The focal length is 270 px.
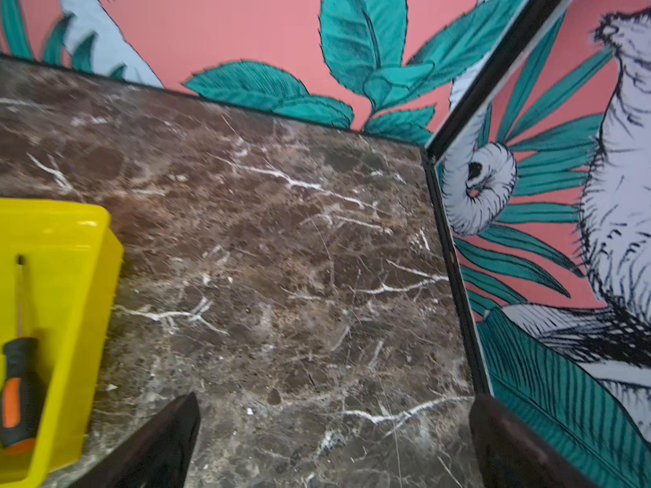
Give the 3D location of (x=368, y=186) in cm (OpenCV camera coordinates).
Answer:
(8.0, -9.9, 50.8)

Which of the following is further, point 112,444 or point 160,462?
point 112,444

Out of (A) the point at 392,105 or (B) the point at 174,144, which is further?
(A) the point at 392,105

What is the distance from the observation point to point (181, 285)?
0.358 meters

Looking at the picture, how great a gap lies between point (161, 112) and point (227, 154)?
0.434 feet

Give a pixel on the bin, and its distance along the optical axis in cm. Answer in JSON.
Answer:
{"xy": [84, 296], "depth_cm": 26.5}

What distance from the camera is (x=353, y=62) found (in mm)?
483

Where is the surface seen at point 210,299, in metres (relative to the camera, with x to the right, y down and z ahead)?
(-0.149, 0.068, 0.359)

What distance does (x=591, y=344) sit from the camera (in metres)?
0.314

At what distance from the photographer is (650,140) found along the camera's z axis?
0.941 ft

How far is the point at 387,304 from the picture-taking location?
0.411 metres

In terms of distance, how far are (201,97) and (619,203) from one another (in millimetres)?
649

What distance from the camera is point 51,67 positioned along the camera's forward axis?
1.557ft

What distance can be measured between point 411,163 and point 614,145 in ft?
0.988

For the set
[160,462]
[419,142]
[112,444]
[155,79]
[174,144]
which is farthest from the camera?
[419,142]

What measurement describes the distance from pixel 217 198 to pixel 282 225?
105 mm

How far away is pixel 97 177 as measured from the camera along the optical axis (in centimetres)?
40.1

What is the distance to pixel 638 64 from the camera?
304 mm
